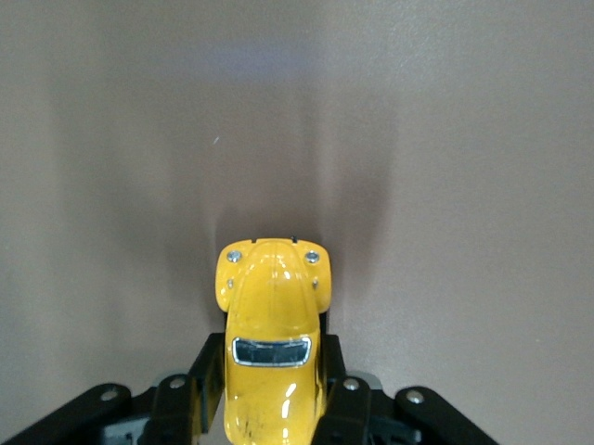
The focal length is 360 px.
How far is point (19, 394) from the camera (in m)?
0.177
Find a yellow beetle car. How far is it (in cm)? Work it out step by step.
Location: (273, 280)
Edge pixels: (225, 341), (319, 341)
Apparent size = 319 - 225 = 94 px
Actual size ≈ 3.5 cm
Depth = focal length · actual size / apparent size = 360 · 3.5 / 94 = 13.4 cm
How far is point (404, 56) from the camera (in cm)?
13.6
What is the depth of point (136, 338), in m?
0.167
